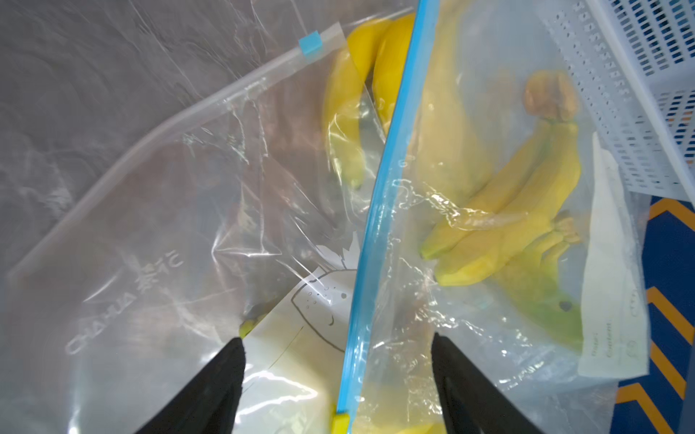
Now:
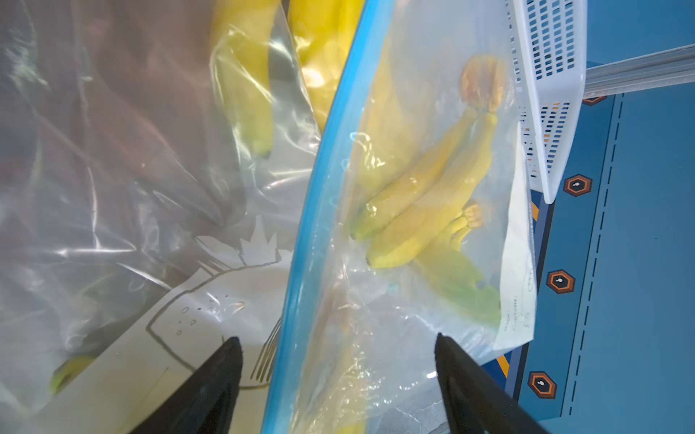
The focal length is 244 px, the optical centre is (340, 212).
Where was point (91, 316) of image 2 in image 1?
[258, 293]
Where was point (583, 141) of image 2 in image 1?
out of view
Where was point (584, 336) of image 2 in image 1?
out of view
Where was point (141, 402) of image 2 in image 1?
[291, 337]
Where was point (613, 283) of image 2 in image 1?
out of view
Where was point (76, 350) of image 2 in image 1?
[247, 315]
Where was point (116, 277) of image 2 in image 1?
[271, 271]
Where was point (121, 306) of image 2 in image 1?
[272, 290]
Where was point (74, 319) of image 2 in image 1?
[251, 293]
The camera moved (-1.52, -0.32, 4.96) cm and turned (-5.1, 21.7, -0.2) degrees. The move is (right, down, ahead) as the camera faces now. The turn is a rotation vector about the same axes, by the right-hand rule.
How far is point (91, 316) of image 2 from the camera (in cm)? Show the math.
In image 1: (258, 293)
Lens distortion: small
Without the rotation = (258, 293) rotated by (5.1, -21.7, 0.2) degrees = (138, 285)
Shift in x = 138 - 91 = 47 px
Pixels from centre = 138 - 340 = -202 px
Depth = (focal length × move right - pixels from centre × move ahead) / shift = (244 × (-1.52) - (-202) × 4.96) / 47 = (-370.88 - (-1001.92)) / 47 = 631.04 / 47 = 13.4 cm
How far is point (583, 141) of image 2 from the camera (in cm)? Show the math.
In image 1: out of view, so can't triangulate
Depth by eye ≈ 53.6 cm
